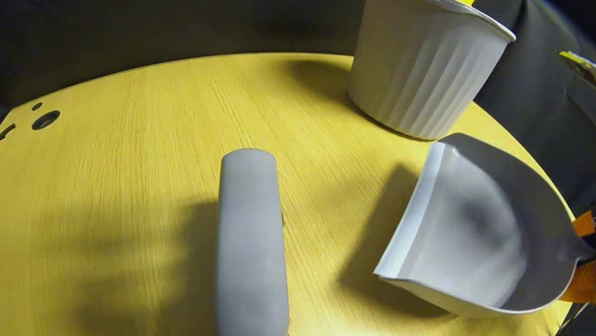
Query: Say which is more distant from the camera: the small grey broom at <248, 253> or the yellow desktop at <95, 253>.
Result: The yellow desktop
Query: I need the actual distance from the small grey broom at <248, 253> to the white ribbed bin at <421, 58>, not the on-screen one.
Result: 296 millimetres
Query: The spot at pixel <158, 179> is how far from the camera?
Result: 230 millimetres
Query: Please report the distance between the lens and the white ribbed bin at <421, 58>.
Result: 263 millimetres
